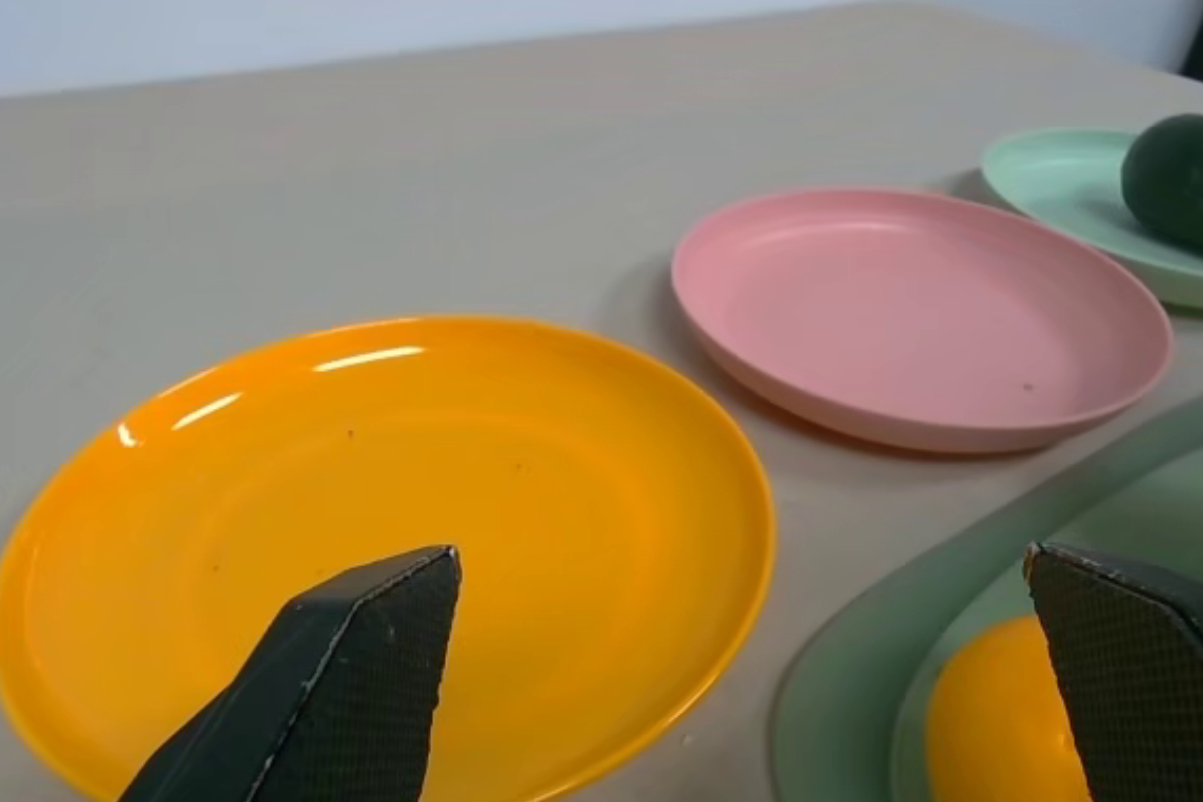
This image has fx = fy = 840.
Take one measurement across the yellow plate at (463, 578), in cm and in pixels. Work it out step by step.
Actual size ≈ 18.9 cm
Endpoints: (17, 528), (756, 612)
Apparent size = sqrt((756 - 17)^2 + (612 - 528)^2) = 744 px
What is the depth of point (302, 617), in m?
0.074
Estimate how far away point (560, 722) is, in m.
0.190
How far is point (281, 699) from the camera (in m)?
0.064
